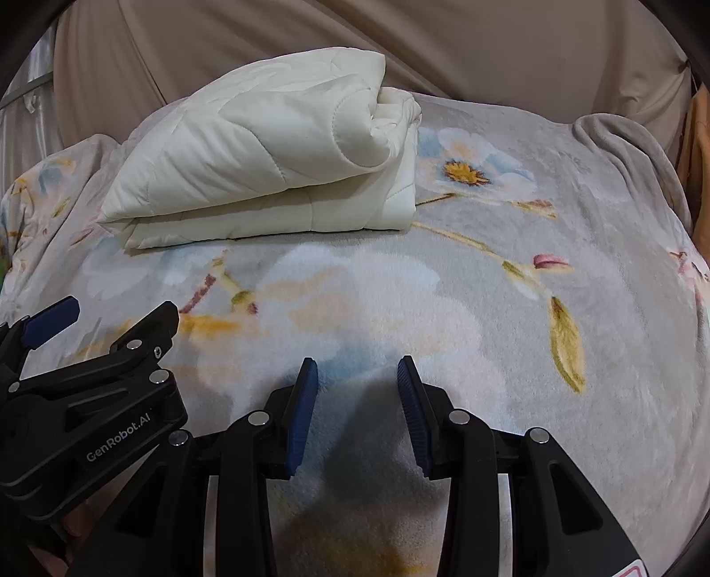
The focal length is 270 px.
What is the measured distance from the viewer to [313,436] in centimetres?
10.1

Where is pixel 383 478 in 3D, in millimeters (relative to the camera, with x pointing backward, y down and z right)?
(-88, 71, 10)

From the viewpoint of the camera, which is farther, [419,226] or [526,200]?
[526,200]

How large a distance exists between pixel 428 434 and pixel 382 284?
3.84 inches

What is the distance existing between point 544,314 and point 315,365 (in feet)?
0.448

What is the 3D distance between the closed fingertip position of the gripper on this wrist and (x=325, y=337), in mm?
24

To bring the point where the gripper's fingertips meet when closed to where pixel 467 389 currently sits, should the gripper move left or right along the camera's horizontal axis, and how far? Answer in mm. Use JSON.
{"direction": "right", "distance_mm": 49}

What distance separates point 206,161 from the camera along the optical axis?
11.9 cm

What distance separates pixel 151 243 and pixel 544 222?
35.1cm

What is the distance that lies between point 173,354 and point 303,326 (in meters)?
0.078

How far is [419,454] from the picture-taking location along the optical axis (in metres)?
0.073

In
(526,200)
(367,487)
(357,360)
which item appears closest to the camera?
(367,487)

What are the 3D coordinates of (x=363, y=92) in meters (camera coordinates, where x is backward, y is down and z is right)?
(-0.105, -0.098, 0.003)

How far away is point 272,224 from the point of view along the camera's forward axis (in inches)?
6.79

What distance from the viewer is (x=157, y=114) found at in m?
0.375

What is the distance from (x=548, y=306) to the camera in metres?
0.142

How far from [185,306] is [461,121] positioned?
0.418m

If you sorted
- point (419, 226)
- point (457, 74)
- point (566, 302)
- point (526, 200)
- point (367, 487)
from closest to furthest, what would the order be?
point (367, 487) → point (566, 302) → point (419, 226) → point (526, 200) → point (457, 74)

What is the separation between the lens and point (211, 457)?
6.1 centimetres

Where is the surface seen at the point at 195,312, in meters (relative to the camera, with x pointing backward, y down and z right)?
(-0.143, 0.010, -0.099)

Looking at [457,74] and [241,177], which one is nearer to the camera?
[241,177]

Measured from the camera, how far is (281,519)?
0.248ft

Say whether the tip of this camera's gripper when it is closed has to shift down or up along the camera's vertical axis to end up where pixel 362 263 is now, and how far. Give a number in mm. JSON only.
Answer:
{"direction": "up", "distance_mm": 56}

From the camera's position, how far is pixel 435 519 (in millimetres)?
75

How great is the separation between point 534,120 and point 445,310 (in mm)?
502

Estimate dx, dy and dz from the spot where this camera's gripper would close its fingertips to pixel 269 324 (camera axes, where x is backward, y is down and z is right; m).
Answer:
(-0.009, -0.022, -0.048)

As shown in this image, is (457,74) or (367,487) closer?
(367,487)
